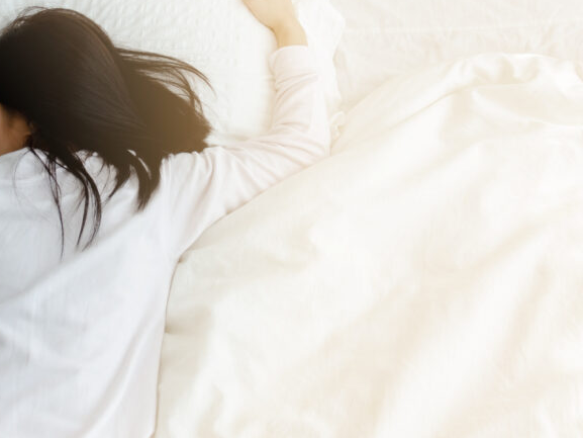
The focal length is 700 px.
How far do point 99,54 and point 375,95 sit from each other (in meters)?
0.50

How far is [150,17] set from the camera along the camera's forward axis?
45.1 inches

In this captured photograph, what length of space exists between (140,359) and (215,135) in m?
0.41

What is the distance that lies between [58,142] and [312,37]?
516 mm

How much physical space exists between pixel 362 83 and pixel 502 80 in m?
0.26

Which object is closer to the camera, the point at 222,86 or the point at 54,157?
the point at 54,157

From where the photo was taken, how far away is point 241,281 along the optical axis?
0.93 metres

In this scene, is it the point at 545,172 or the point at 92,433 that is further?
the point at 545,172

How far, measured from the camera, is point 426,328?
2.92ft

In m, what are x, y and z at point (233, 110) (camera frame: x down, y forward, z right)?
(-0.18, 1.14, -0.10)

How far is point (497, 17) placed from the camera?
1.42 metres

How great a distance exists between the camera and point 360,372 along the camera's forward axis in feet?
2.85

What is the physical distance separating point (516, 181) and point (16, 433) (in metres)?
0.76

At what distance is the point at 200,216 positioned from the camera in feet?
3.31

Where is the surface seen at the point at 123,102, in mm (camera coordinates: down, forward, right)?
(-173, 1023, -250)

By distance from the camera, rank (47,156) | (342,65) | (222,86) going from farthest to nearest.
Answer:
(342,65), (222,86), (47,156)

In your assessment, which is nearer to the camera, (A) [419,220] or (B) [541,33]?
(A) [419,220]

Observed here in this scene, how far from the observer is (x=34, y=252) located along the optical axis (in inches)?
35.3

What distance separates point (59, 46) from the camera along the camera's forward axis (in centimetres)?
98

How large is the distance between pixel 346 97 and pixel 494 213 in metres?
0.44

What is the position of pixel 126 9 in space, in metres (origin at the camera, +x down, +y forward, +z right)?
(-0.35, 1.15, -0.28)

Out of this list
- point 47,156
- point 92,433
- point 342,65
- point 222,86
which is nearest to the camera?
point 92,433

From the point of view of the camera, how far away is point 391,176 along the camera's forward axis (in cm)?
105
